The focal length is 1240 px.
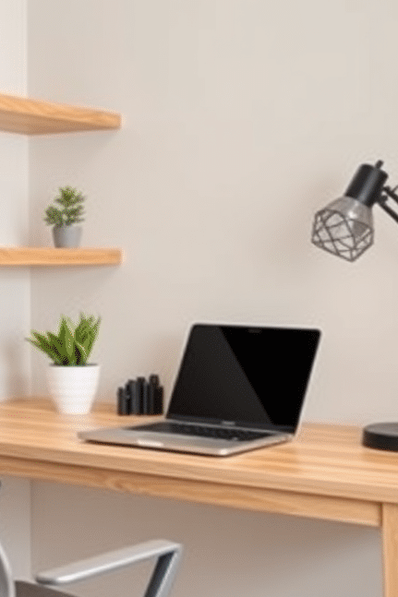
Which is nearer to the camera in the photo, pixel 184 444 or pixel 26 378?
pixel 184 444

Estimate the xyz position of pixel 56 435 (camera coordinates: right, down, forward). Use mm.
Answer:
(-286, 277, 2476)

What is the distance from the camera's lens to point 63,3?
3046 millimetres

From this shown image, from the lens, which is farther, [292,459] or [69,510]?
[69,510]

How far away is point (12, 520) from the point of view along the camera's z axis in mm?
3073

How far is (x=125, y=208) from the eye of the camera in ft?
9.72

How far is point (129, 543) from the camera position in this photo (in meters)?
2.93

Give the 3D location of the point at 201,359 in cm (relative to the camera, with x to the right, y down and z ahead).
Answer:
(1, 13, 268)

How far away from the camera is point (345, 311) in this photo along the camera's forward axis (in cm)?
264

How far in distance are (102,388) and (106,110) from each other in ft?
2.20

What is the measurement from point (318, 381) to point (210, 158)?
1.85 feet

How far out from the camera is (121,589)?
2927 millimetres

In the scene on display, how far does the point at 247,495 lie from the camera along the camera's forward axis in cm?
214

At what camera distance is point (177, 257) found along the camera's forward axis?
287 centimetres

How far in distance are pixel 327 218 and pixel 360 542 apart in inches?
27.2

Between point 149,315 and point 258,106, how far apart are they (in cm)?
55

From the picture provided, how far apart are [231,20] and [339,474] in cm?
116

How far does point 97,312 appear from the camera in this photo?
301cm

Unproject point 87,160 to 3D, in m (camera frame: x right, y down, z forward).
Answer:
(-0.27, -0.34, 3.02)

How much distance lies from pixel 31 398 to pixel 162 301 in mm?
452

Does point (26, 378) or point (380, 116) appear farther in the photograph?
point (26, 378)
